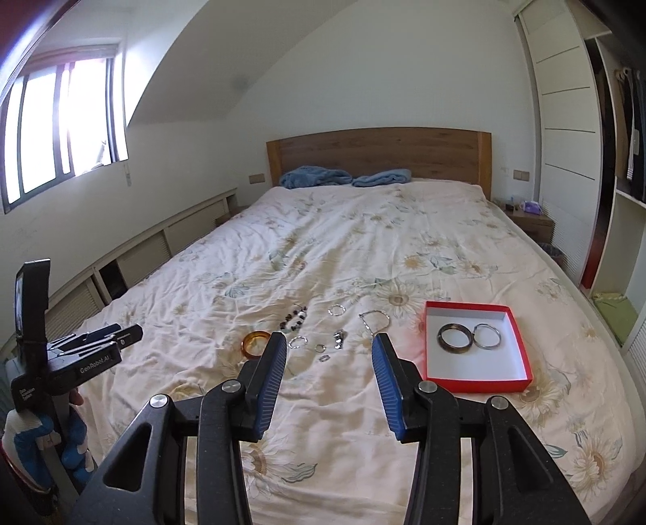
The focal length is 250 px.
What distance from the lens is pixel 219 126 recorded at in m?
1.867

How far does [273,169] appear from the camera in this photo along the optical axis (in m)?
2.015

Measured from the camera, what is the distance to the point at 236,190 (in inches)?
90.04

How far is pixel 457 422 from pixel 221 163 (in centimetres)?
249.4

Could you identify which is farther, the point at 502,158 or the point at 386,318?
the point at 502,158

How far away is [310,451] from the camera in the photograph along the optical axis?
288 mm

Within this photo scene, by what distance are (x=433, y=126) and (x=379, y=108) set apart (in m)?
0.445

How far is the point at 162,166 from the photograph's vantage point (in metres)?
1.385

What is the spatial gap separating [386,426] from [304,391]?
14.9 cm

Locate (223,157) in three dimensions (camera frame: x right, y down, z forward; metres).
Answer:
(-1.010, -1.128, 2.046)

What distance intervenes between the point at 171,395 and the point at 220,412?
1.366 feet

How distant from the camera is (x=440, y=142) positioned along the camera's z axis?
156.7 centimetres

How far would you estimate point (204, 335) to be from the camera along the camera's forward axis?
1.723ft

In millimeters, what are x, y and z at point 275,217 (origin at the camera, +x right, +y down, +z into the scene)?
(-304, -326, 1364)

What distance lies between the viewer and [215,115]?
5.830ft

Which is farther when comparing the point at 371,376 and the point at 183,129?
the point at 183,129

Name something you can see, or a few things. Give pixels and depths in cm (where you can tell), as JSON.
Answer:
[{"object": "red cardboard box", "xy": [521, 351], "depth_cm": 35.5}, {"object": "window", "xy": [60, 125]}, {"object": "wooden headboard", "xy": [379, 156], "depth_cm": 174.6}, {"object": "closet", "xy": [565, 121]}, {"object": "big bed", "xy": [363, 259], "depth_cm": 79.4}]

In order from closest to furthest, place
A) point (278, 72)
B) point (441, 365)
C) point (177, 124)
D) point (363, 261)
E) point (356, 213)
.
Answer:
1. point (441, 365)
2. point (363, 261)
3. point (356, 213)
4. point (177, 124)
5. point (278, 72)
